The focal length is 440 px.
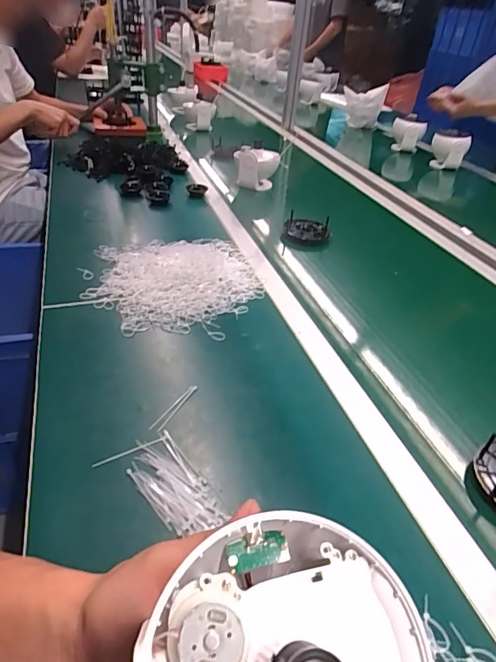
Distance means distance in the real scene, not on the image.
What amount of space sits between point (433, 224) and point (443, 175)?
566mm

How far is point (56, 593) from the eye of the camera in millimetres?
252

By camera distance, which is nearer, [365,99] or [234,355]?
[234,355]

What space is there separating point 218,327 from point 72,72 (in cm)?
236.9

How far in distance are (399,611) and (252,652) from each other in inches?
2.64

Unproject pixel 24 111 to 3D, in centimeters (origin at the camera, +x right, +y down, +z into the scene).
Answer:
(-58.3, -57.3, 114.0)

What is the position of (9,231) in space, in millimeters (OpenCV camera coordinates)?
(-688, -288, 1262)

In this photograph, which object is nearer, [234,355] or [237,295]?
[234,355]

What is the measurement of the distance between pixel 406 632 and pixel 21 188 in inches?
56.65

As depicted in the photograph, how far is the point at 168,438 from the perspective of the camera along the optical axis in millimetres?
471

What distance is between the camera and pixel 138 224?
3.028 feet

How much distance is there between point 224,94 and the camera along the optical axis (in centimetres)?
208.8

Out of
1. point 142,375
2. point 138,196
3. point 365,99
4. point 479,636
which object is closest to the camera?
point 479,636

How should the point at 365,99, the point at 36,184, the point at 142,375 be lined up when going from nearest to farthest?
the point at 142,375 → the point at 36,184 → the point at 365,99

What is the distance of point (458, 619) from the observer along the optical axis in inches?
13.71

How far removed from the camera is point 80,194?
105.4cm

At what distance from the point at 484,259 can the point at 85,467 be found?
86.6 cm

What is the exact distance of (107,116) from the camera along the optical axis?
135.5 centimetres

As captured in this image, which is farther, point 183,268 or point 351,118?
point 351,118

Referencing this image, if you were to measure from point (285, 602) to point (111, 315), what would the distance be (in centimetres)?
51.8

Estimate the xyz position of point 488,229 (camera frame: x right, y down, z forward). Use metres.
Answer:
(0.797, -0.337, 1.445)

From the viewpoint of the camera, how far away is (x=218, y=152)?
4.680ft

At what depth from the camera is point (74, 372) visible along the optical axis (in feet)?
1.836
